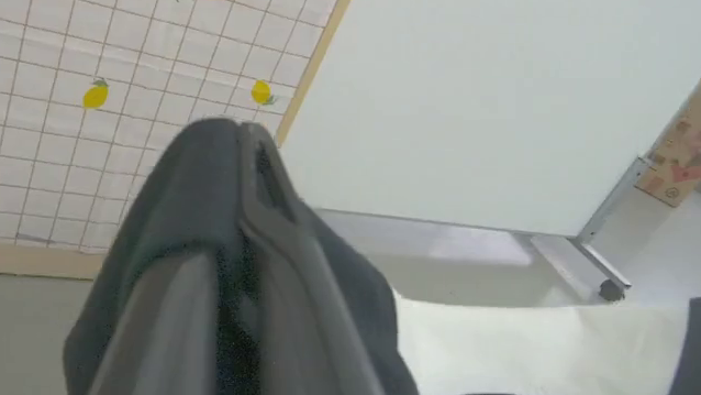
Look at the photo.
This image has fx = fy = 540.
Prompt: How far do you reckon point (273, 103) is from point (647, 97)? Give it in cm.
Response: Estimated: 113.4 centimeters.

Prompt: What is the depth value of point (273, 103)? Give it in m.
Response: I'd say 0.810 meters.

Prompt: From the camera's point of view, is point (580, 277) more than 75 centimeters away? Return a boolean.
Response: true

